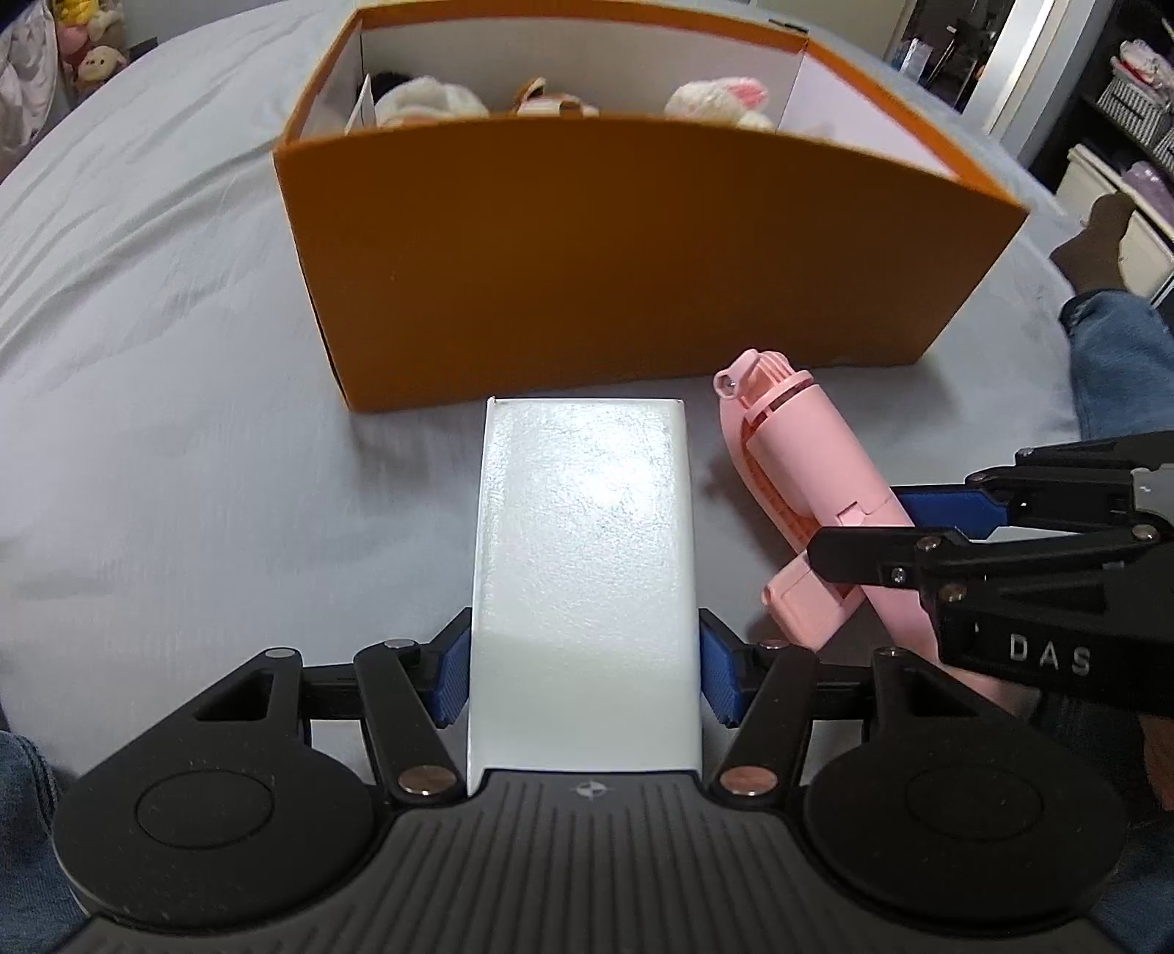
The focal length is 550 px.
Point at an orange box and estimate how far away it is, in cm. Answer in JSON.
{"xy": [624, 271], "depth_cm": 17.8}
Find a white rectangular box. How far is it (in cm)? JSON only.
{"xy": [582, 543], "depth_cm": 13.3}
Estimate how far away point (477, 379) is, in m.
0.21
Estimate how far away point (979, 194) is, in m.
0.16
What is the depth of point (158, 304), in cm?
21.8
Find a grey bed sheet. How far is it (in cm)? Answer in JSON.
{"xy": [161, 382], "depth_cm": 19.7}
